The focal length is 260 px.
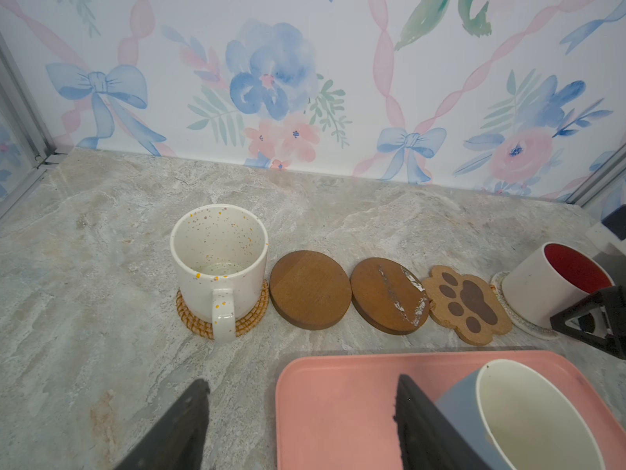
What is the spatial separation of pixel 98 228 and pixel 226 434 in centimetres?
29.5

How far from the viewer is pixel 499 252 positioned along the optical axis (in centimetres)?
48.1

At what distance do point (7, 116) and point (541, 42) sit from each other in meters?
0.873

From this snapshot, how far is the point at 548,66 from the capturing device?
497 millimetres

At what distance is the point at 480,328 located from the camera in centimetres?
36.0

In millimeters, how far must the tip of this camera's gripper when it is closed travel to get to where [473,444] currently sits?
171

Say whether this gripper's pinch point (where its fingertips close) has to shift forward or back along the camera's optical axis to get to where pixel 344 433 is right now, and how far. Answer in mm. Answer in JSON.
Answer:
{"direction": "forward", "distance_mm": 152}

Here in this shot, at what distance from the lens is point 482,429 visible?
0.178m

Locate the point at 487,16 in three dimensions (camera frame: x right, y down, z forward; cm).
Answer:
(27.1, -31.9, 43.2)

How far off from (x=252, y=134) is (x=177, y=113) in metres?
0.132

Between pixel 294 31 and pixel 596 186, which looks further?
pixel 596 186

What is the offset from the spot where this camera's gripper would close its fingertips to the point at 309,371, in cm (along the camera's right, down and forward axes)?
(0.1, 8.3, 18.1)

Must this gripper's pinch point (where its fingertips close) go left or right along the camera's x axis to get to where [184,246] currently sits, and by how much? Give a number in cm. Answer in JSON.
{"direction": "left", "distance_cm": 12.4}

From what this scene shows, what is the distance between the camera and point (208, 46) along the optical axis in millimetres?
400

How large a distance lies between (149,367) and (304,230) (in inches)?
10.18

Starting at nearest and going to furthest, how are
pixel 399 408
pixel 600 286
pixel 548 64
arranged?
pixel 399 408 → pixel 600 286 → pixel 548 64

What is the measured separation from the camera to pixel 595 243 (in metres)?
0.578

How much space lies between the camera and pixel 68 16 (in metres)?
0.352

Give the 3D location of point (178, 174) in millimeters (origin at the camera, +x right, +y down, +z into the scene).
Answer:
(-232, -97, 443)

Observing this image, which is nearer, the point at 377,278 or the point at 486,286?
the point at 377,278

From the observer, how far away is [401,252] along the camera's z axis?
430 mm

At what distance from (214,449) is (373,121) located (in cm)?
51.8

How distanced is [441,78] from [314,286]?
41.6 cm

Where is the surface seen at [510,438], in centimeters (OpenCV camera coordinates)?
(16.9, 16.4, 23.3)

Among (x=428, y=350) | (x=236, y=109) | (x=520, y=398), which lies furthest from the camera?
(x=236, y=109)

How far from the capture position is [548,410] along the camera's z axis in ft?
0.689

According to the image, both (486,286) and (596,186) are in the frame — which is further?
(596,186)
